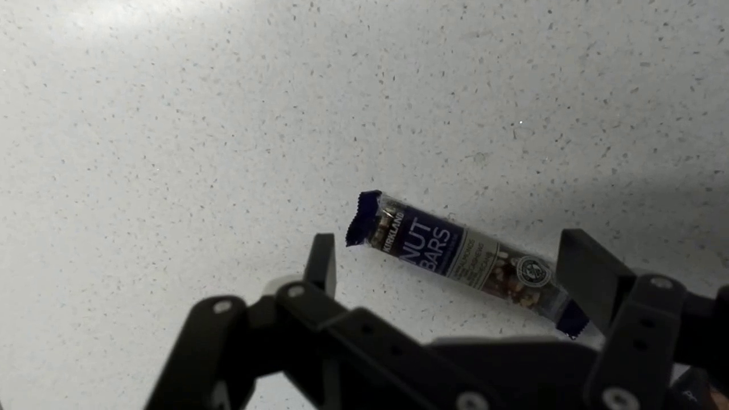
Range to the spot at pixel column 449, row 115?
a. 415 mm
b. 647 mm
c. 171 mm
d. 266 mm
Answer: d. 266 mm
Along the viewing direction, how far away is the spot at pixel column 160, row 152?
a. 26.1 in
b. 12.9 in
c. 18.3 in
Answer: b. 12.9 in
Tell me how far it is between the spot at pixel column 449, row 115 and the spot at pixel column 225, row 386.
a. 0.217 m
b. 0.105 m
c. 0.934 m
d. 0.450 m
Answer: a. 0.217 m
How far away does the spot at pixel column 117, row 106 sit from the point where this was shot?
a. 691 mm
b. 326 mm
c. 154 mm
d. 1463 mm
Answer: b. 326 mm
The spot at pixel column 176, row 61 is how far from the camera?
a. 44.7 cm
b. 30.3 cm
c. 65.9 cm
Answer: b. 30.3 cm
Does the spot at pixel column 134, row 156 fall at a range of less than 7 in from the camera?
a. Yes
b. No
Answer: b. No
